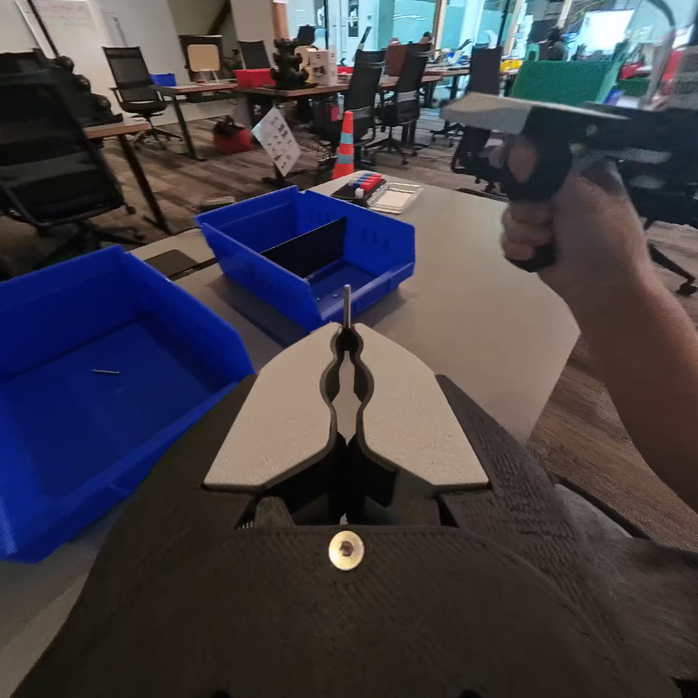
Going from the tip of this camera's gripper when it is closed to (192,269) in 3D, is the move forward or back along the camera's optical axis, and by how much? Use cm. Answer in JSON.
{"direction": "forward", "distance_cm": 41.0}

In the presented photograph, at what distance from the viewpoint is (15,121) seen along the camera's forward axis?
1.349m

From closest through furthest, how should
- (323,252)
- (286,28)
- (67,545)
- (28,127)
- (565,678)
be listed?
1. (565,678)
2. (67,545)
3. (323,252)
4. (28,127)
5. (286,28)

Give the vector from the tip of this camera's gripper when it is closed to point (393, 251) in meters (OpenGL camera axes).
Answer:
(0.074, 0.151, -0.338)

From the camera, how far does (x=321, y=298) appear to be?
0.480m

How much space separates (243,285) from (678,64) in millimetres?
507

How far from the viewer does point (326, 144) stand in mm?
3824

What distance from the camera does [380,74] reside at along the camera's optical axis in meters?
2.572

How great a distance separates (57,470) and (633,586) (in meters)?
0.528

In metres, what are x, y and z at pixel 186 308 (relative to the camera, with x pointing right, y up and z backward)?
(-0.185, 0.046, -0.333)

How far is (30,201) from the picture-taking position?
59.14 inches

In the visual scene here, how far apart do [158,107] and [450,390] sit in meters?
5.831

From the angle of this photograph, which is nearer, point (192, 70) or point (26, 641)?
point (26, 641)

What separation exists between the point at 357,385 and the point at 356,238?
0.466 metres

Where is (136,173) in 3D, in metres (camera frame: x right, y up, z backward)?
(-1.525, 1.261, -2.105)

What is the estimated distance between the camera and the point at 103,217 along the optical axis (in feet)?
8.290

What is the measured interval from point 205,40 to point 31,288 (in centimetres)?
459.3

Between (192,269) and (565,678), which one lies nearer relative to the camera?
(565,678)

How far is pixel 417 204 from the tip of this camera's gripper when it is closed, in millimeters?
756

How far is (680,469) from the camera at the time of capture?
0.797ft

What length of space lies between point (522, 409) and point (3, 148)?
2.316 m

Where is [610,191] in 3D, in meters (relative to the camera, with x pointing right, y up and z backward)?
(0.178, 0.107, -0.199)

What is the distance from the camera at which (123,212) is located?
8.545 ft

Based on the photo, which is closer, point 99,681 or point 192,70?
point 99,681

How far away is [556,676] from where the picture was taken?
0.037 m

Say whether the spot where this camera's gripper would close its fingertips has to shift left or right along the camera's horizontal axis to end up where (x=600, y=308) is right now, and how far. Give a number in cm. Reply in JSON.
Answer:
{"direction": "right", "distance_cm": 20.5}

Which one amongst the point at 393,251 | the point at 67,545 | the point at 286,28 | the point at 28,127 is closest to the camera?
the point at 67,545
